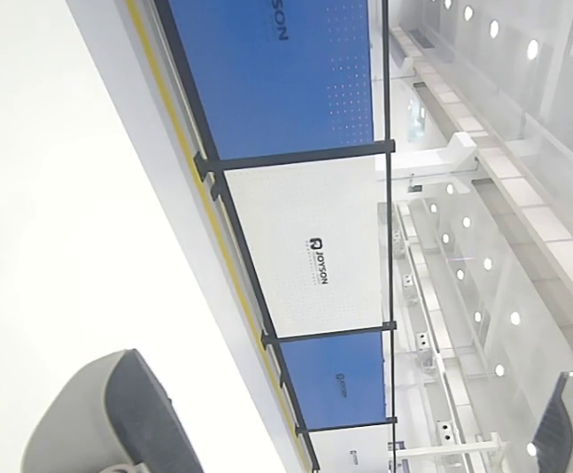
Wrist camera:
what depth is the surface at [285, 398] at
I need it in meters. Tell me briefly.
Looks like 3.4 m.
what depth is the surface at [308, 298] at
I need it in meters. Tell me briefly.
Looks like 2.7 m.
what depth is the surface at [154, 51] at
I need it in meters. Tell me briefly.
Looks like 2.2 m.
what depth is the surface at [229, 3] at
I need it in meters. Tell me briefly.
Looks like 2.2 m.
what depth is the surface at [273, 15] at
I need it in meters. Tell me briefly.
Looks like 2.2 m.
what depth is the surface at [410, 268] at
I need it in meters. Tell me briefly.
Looks like 6.6 m.
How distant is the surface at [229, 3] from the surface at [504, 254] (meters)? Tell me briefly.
approx 4.4 m
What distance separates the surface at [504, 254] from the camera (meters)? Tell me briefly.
5.1 m.
